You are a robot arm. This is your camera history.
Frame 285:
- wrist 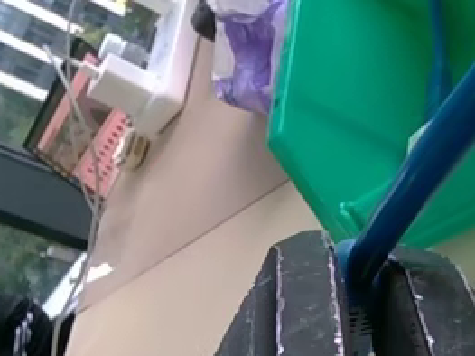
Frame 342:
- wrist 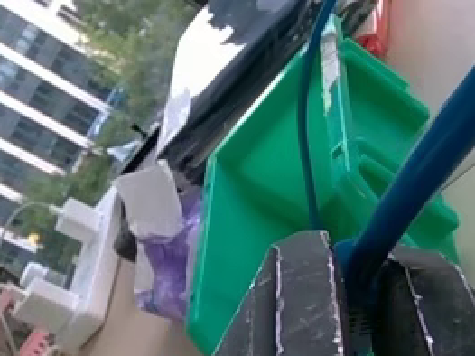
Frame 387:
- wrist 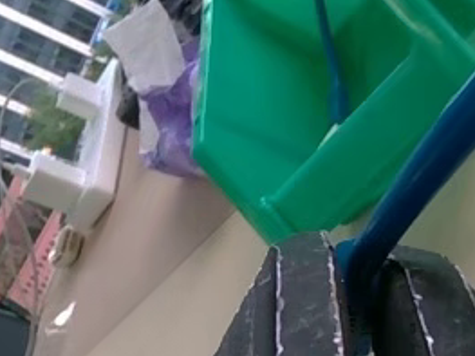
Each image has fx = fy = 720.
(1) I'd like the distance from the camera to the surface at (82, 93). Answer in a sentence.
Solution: From where the picture was taken, the surface at (82, 93) is about 0.721 m away.
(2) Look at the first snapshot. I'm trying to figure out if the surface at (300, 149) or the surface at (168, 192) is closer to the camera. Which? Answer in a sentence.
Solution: The surface at (300, 149) and the surface at (168, 192) differ in depth, and the closer of them is the surface at (300, 149).
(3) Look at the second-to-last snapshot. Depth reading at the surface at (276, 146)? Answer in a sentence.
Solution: The range from the camera to the surface at (276, 146) is 0.408 m.
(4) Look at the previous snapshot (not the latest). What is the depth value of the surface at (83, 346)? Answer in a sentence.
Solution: The distance between the lens and the surface at (83, 346) is 0.724 m.
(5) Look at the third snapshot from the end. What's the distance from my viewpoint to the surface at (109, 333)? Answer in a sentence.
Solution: The distance between the camera and the surface at (109, 333) comes out to 0.616 m.
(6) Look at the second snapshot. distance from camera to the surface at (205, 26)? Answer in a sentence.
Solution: The surface at (205, 26) lies at roughly 0.589 m from the camera.
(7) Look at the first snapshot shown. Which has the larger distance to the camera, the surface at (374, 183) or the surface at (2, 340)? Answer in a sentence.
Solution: For the surface at (374, 183) versus the surface at (2, 340), the deeper object is the surface at (2, 340).
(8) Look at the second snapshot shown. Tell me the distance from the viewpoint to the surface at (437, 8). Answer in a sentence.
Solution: The surface at (437, 8) sits 0.420 m from the camera.
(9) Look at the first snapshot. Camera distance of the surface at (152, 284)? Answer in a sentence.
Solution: The surface at (152, 284) sits 0.555 m from the camera.
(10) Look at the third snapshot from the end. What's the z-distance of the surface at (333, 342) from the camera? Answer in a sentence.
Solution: The distance between the camera and the surface at (333, 342) comes out to 0.068 m.
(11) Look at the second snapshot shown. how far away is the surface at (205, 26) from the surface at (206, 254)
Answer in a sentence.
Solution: The segment joining the surface at (206, 254) and the surface at (205, 26) has a length of 0.270 m.
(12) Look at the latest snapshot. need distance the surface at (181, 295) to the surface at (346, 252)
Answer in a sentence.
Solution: A string stretched from the surface at (181, 295) to the surface at (346, 252) would measure 0.368 m.
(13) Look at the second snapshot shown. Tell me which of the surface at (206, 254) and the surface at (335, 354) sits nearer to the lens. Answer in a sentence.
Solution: Measured from the camera, the closer of the surface at (206, 254) and the surface at (335, 354) is the surface at (335, 354).
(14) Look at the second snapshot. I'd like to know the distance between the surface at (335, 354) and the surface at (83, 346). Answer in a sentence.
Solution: Measured point to point, the surface at (335, 354) and the surface at (83, 346) are 0.692 m apart.
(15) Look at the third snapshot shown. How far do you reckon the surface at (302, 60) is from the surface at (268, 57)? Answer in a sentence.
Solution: From the surface at (302, 60) to the surface at (268, 57) it is 0.021 m.
